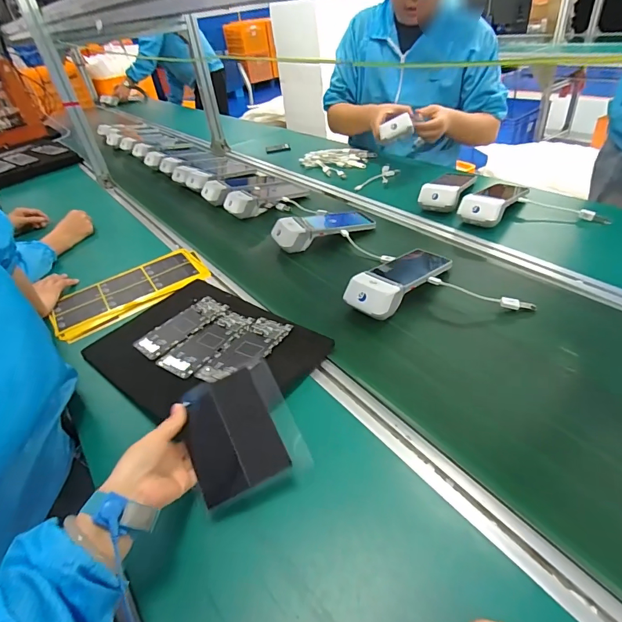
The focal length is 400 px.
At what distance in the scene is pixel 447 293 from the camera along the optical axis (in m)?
0.70

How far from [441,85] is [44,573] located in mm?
1496

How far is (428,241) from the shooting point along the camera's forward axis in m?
0.86

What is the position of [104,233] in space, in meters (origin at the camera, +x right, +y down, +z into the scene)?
(-0.548, -0.206, 1.068)

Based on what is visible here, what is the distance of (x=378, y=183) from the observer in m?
1.14

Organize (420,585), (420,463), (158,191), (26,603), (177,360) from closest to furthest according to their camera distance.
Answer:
1. (26,603)
2. (420,585)
3. (420,463)
4. (177,360)
5. (158,191)

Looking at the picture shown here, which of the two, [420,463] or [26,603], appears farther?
[420,463]

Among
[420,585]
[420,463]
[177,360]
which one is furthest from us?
[177,360]

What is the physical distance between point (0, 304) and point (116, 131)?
1764mm

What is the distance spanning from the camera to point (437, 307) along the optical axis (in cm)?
68.4

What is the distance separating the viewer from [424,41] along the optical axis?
4.124 feet

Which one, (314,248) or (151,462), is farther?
(314,248)

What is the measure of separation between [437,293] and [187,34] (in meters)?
1.37

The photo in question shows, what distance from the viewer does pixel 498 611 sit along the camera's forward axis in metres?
0.36

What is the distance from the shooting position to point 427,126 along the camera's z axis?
109.4 centimetres

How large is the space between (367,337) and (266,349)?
160 mm

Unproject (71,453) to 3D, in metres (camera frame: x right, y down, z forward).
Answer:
(-0.329, 0.195, 0.551)

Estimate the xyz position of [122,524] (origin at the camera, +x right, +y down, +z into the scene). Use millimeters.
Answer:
(-169, 192, 361)

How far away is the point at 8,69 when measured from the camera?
200.9 centimetres

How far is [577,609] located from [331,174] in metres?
1.14

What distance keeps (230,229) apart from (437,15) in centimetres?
92.6

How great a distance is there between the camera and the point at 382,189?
1109 mm

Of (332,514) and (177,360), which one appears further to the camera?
(177,360)
